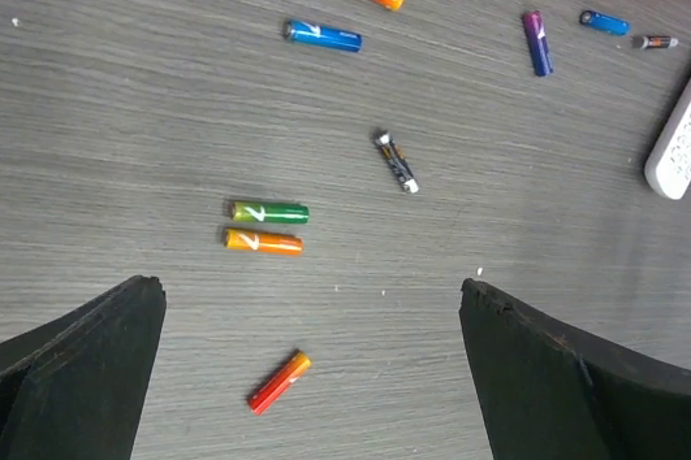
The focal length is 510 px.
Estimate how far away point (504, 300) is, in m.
0.120
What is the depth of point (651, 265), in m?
0.450
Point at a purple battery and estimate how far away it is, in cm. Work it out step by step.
Position in the image: (534, 25)
Opposite edges: (530, 11), (545, 75)
Size in pixels = sqrt((545 - 530)^2 + (75 - 11)^2) = 66 px
Real size ≈ 4.3 cm
Depth = focal length * real size / size in pixels = 510 * 4.3 / 66 = 33.2 cm
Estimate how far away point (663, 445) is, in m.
0.063
